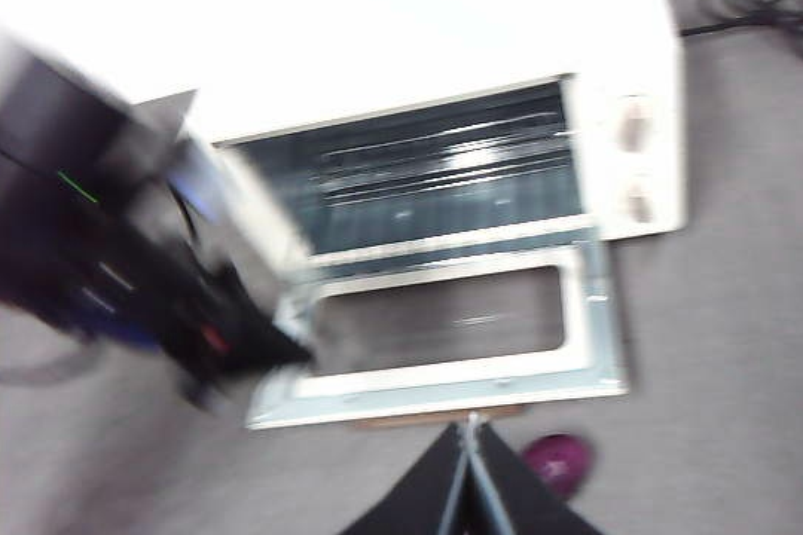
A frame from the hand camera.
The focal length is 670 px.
what in-plane offset gets the end effector aligned with the oven at x=640, y=131 in the wrist cam view
Measure in metres. Round it.

0.12 m to the right, 0.02 m up

Teleop check — nudging the hand 0.5 m forward, would it still be short of the oven at x=640, y=131? Write 1 for yes and 0 for no.

0

